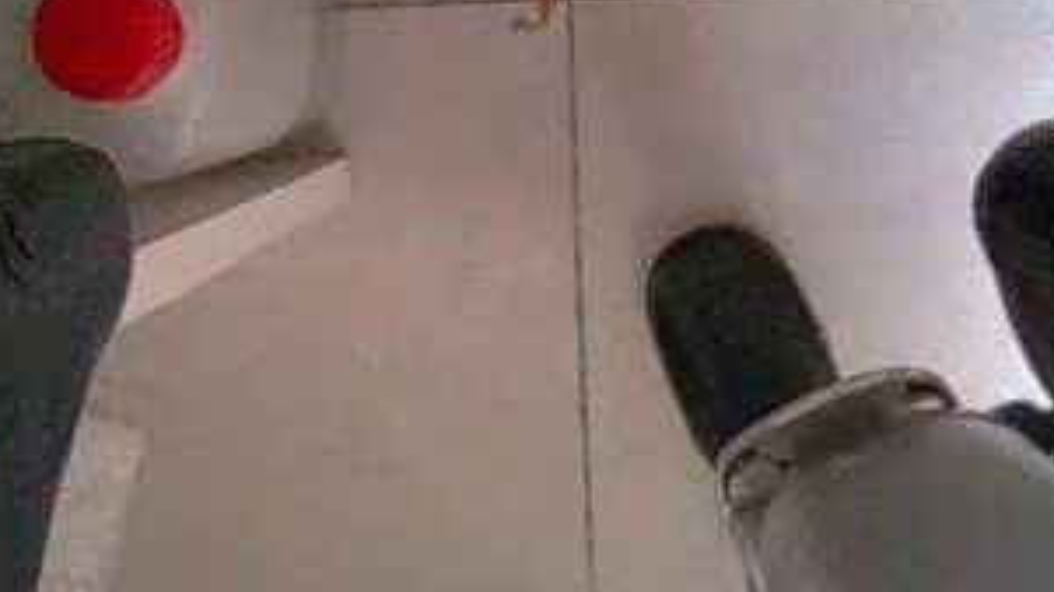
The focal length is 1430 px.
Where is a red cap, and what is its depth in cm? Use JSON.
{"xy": [103, 33], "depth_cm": 45.9}
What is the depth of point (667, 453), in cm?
65.9
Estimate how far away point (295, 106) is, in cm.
60.3
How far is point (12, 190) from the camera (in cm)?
8.8
